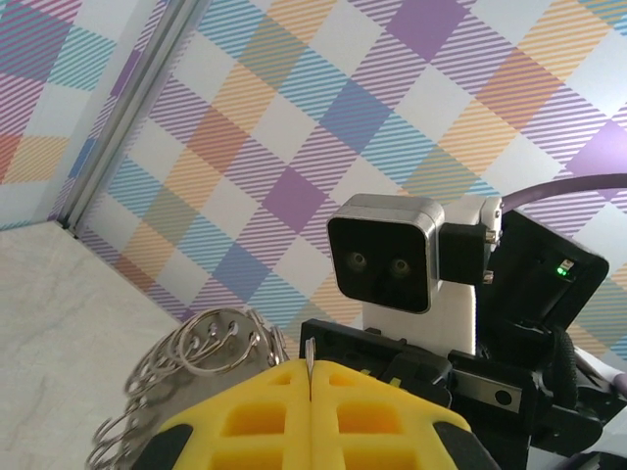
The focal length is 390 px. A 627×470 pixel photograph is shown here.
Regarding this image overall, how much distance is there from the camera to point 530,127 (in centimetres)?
59.0

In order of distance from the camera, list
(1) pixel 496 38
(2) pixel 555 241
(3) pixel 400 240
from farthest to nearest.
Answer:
(1) pixel 496 38, (2) pixel 555 241, (3) pixel 400 240

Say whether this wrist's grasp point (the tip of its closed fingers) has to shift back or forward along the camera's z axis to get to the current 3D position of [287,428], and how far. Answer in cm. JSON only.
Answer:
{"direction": "back", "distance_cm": 3.0}

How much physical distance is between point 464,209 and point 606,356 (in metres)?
0.699

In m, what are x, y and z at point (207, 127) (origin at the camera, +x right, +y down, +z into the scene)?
(-0.181, -0.195, 0.690)

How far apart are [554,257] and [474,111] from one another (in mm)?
472

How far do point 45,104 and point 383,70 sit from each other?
0.510 m

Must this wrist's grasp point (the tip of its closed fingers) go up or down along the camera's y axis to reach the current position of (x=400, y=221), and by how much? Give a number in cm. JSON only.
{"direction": "up", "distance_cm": 4.0}

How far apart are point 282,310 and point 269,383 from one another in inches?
26.28

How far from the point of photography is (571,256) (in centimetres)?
19.6

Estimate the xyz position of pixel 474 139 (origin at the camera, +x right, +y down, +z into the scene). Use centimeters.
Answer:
(26.5, -15.4, 60.9)

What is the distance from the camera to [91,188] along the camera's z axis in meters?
0.732

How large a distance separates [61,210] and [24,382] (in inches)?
15.51

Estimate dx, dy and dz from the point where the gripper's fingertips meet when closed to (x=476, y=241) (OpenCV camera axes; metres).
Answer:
(0.060, -0.033, 0.046)

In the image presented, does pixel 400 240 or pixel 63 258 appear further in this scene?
pixel 63 258

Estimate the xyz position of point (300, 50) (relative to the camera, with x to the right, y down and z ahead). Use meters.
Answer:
(-0.013, -0.307, 0.632)

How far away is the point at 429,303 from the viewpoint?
0.490 ft

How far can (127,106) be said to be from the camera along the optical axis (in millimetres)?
679

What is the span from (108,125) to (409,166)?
0.539m

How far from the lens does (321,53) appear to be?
2.055 feet

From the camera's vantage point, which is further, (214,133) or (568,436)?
(214,133)

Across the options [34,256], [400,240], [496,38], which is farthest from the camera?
[34,256]

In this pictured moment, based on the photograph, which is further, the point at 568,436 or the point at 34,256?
the point at 34,256

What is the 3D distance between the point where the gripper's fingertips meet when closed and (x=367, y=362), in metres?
0.073

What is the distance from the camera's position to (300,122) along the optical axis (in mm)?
657

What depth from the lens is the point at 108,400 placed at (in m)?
0.494

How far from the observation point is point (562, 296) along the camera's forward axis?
20.9 centimetres
